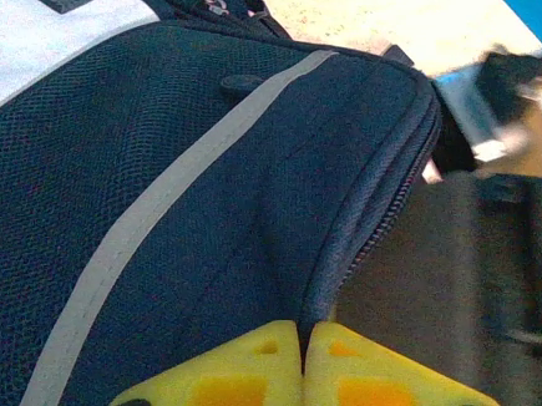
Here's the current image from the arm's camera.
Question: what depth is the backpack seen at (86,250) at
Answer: 15.9 cm

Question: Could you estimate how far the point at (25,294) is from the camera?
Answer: 15.6 cm

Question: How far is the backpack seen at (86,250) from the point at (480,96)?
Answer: 14.1 cm

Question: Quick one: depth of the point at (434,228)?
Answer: 11.6 cm

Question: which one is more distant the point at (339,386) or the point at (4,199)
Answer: the point at (4,199)

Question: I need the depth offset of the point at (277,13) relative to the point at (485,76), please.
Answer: 20.8 cm

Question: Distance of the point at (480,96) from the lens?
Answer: 16.2 cm

